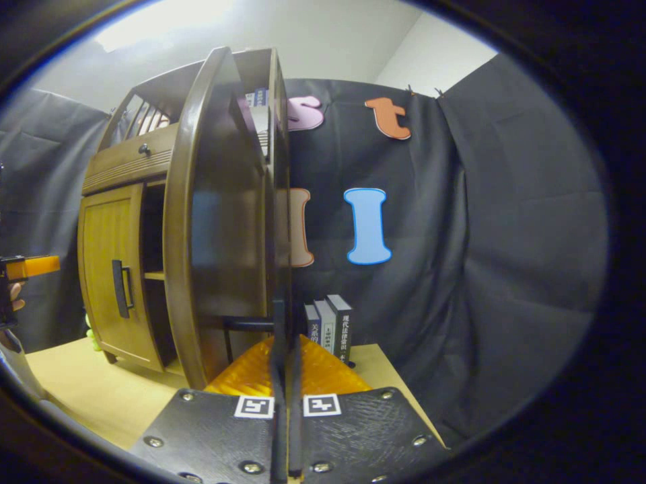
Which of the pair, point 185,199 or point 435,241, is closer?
point 185,199

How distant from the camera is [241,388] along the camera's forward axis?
0.07 metres

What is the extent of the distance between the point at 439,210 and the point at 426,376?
81.4cm

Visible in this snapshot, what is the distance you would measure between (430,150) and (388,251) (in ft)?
1.70

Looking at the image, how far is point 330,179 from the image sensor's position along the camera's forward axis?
73.9cm

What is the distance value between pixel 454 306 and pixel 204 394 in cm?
90.8

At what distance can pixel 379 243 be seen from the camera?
2.426ft

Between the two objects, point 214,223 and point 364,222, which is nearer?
point 214,223

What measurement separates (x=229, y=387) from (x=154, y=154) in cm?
47.6

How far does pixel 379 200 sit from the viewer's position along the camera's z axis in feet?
2.45

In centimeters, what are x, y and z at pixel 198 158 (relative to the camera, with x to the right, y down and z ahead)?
(-5.6, -4.5, 8.1)

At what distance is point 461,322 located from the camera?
699 millimetres

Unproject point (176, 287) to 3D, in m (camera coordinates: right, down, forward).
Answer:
(-0.060, 0.022, 0.073)

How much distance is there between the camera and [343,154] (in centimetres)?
74.2

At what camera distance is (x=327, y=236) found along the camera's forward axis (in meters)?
0.74

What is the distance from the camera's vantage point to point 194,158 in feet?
0.25

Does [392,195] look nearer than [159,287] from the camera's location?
No
